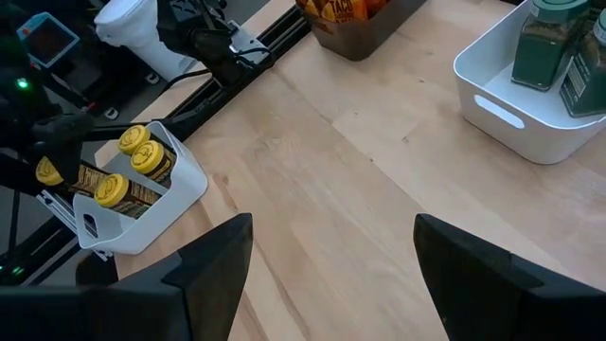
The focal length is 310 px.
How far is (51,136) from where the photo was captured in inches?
14.52

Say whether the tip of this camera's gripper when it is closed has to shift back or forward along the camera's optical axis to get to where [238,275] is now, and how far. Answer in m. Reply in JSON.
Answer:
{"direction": "back", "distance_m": 0.021}

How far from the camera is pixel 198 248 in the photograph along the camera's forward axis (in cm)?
7.5

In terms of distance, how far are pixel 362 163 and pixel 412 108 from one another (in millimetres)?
103

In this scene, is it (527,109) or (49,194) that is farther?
(49,194)

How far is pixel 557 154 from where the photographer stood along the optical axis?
300 millimetres

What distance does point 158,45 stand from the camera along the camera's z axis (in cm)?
206.3

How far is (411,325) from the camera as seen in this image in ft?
1.000

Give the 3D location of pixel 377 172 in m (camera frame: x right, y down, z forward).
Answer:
(0.095, 0.001, 0.396)

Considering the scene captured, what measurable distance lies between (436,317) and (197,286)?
306 mm

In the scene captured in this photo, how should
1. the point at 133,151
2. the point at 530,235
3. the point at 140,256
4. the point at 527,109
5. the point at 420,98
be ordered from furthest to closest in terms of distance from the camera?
the point at 140,256
the point at 133,151
the point at 420,98
the point at 527,109
the point at 530,235

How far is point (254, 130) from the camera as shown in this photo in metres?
0.525

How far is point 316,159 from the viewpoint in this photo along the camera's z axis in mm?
444

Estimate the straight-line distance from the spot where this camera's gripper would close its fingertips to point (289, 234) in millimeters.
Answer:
306

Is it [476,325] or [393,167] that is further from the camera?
[393,167]

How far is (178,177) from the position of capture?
1.502 feet

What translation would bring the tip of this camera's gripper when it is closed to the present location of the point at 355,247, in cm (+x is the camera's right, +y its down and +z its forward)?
(5.1, 7.1, 25.4)

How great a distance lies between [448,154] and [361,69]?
0.204 meters

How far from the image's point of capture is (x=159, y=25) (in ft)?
1.574

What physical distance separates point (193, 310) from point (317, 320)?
31.7cm

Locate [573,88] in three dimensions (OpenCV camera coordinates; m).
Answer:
(0.276, -0.085, 0.311)

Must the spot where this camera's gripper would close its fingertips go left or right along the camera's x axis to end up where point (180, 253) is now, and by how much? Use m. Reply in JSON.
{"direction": "left", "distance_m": 0.040}

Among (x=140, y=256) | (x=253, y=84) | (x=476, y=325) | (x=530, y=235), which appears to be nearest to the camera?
(x=476, y=325)

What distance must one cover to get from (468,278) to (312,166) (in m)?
0.368

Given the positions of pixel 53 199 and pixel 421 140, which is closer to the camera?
pixel 421 140

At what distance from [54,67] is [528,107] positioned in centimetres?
274.9

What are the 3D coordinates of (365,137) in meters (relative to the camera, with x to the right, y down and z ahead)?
(0.087, -0.047, 0.427)
